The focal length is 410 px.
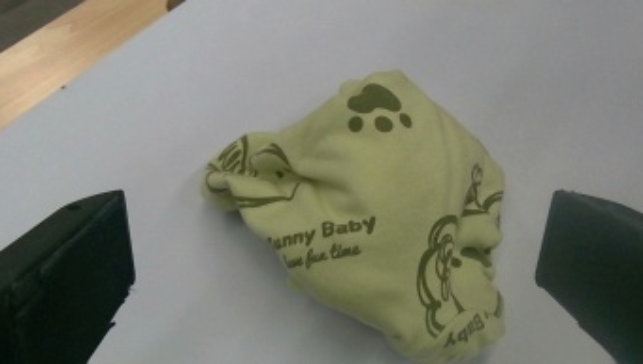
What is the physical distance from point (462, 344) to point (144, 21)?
14.42 inches

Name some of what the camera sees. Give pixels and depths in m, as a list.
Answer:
- cloth (372, 223): 0.157 m

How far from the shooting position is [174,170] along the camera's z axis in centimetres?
26.0

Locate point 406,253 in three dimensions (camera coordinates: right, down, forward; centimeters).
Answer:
(3.2, 2.7, 15.8)

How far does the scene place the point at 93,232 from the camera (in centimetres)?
7.1

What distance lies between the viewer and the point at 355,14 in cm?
35.2

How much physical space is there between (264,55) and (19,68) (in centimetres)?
21.0

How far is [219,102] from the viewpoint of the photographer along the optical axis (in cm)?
29.3

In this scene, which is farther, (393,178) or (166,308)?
(166,308)

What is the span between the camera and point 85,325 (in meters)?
0.069

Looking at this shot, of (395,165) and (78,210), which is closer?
(78,210)

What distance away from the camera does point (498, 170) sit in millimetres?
217

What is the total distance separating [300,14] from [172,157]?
0.171 meters

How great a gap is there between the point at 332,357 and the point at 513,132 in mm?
196

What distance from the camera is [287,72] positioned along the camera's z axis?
1.027 feet

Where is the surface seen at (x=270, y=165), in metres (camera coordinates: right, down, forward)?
(-0.026, -0.008, 0.203)

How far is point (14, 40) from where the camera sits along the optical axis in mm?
1292

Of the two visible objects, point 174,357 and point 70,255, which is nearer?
point 70,255
